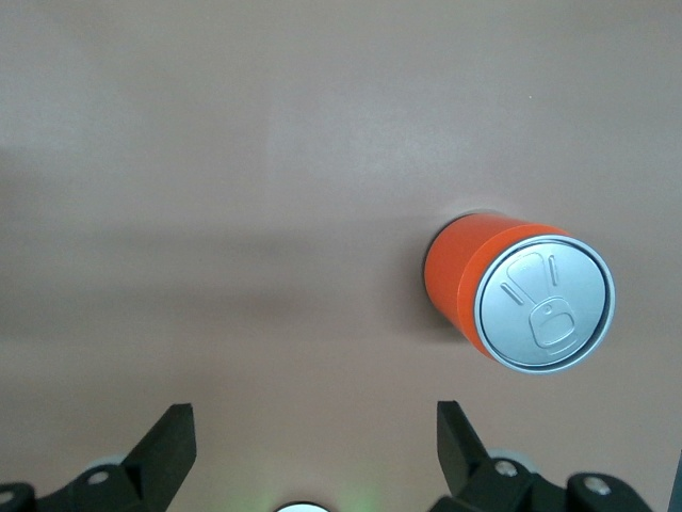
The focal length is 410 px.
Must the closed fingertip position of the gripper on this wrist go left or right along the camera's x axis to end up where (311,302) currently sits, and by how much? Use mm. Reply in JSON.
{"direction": "left", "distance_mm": 41}

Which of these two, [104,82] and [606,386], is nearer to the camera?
[104,82]

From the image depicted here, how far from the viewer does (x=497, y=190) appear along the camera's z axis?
2.104 ft

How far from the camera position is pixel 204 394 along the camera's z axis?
0.685 meters

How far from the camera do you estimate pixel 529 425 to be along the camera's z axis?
719 millimetres

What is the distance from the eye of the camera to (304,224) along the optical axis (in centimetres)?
64.0

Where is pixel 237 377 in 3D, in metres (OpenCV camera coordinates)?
(-0.177, 0.198, 0.682)

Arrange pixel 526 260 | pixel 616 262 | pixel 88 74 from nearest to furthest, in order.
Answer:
pixel 526 260 → pixel 88 74 → pixel 616 262

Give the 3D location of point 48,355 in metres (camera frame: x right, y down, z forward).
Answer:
(-0.479, 0.159, 0.662)

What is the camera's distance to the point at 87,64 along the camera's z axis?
586 millimetres

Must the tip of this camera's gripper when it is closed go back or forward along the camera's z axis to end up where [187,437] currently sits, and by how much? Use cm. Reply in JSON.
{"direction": "back", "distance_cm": 2.1}

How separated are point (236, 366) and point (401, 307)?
0.944 ft

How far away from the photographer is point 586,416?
0.720 metres

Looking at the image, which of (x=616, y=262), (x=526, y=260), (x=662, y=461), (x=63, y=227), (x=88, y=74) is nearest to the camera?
(x=526, y=260)

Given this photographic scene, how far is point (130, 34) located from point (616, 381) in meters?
0.951

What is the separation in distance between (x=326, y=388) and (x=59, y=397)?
17.43 inches

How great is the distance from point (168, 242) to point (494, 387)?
588 mm

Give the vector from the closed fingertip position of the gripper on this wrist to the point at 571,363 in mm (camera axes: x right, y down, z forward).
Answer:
(273, 62, 307)

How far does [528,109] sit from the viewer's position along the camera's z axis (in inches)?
24.43

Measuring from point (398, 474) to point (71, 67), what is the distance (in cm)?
82.9

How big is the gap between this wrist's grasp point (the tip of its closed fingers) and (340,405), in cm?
56.8

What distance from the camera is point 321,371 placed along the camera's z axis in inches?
27.01

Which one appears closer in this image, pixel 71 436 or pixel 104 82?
pixel 104 82

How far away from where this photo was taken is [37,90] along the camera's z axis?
1.934 ft

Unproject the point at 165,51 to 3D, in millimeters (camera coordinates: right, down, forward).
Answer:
(-255, -295, 587)

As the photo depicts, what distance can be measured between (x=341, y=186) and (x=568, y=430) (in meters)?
0.585
